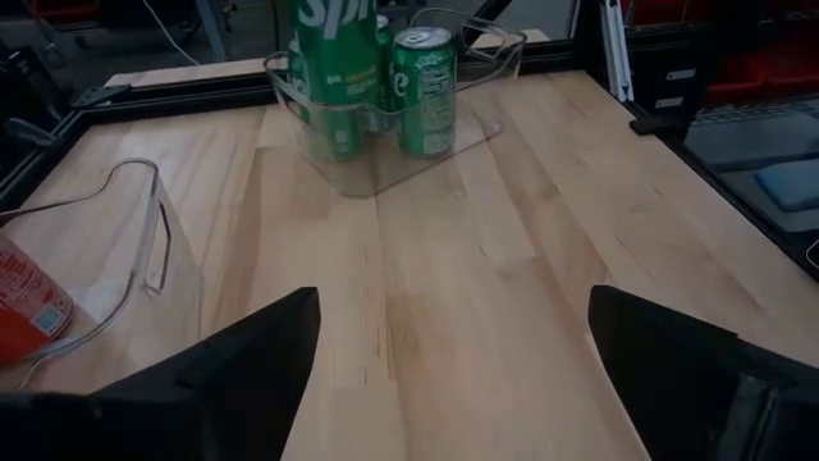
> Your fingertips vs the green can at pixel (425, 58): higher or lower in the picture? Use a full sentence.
The fingertips are lower in the picture.
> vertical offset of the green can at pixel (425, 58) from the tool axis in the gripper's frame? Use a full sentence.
The TCP, moving up or down in the gripper's frame to center on the green can at pixel (425, 58), needs to go 3.1 inches up.
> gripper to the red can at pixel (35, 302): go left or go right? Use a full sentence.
With the gripper as reference, the red can at pixel (35, 302) sits to the left.
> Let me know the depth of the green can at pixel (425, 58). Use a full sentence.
The camera is separated from the green can at pixel (425, 58) by 14.9 inches.
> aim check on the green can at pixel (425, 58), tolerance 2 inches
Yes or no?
no
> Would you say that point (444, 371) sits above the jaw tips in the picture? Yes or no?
No.
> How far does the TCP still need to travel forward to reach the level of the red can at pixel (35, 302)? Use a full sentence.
Measured along the approach axis, the fingertips are short of the red can at pixel (35, 302) by 6.3 inches.
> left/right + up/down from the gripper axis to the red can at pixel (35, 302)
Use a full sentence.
The sideways and vertical offset from the gripper's axis to the red can at pixel (35, 302) is 11.0 inches left and 3.6 inches down.
